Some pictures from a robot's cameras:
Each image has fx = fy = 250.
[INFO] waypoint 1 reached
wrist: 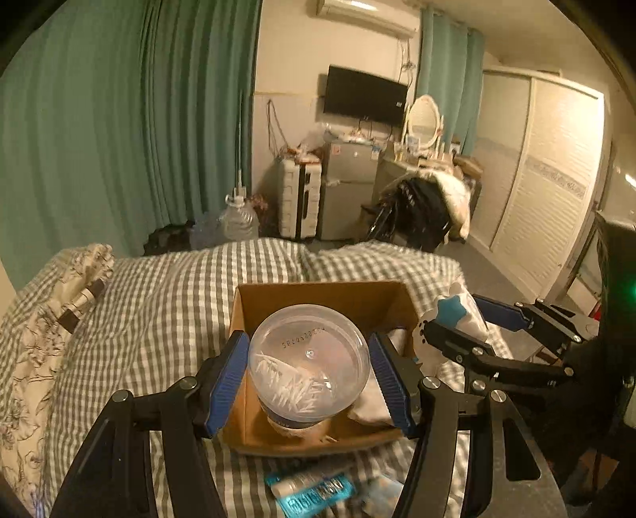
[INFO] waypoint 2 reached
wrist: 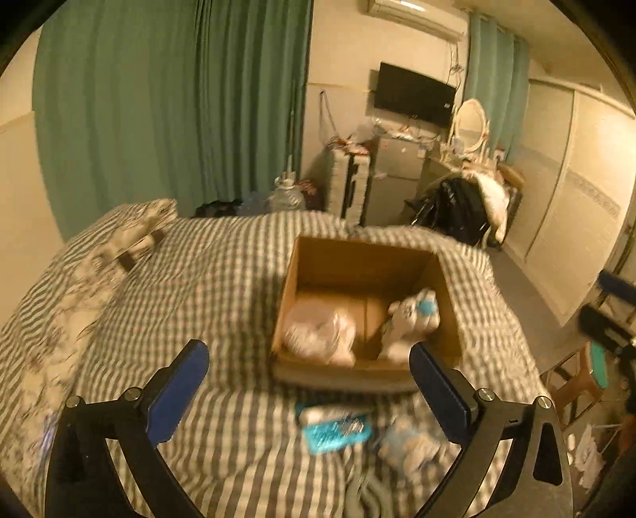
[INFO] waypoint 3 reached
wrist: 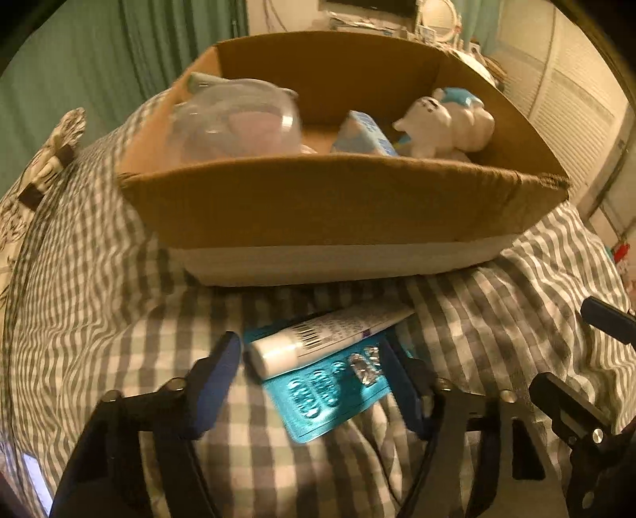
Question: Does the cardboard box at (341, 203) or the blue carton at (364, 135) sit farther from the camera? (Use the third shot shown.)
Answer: The blue carton.

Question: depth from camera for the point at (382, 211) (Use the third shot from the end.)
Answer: 1.23m.

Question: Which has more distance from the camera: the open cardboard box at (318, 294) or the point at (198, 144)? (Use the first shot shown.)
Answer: The point at (198, 144).

